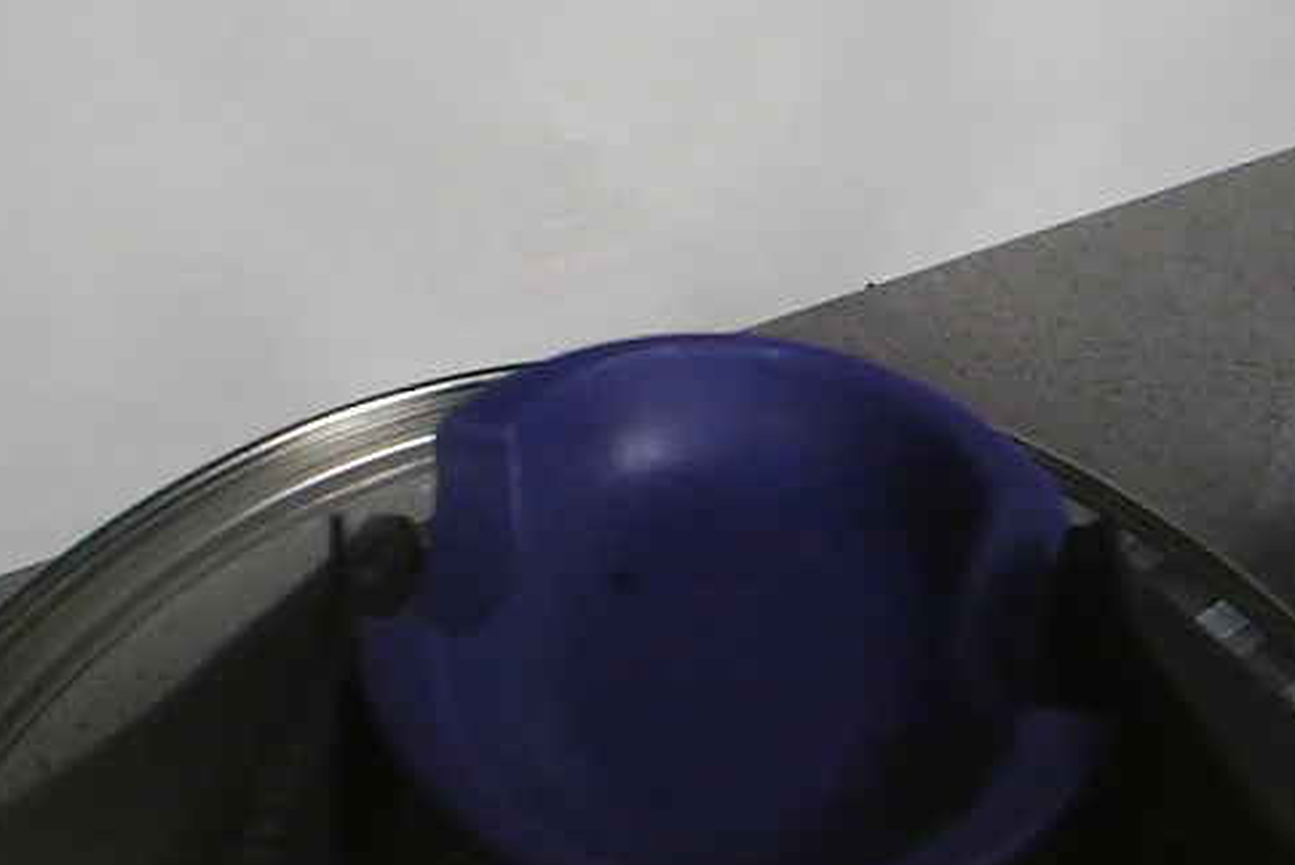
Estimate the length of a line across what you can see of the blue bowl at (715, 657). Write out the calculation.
Real size ≈ 5.2 cm
Opposite edges: (362, 636), (1047, 636)
Size in pixels = 1047 - 362 = 685 px
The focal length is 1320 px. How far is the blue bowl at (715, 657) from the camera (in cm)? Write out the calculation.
Depth = focal length × real size / size in pixels = 1320 × 5.2 / 685 = 10.0 cm
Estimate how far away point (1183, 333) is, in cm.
53.1
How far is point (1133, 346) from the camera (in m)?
0.522
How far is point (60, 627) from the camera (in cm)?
15.2
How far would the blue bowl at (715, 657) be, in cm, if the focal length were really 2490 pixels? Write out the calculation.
Depth = focal length × real size / size in pixels = 2490 × 5.2 / 685 = 18.9 cm
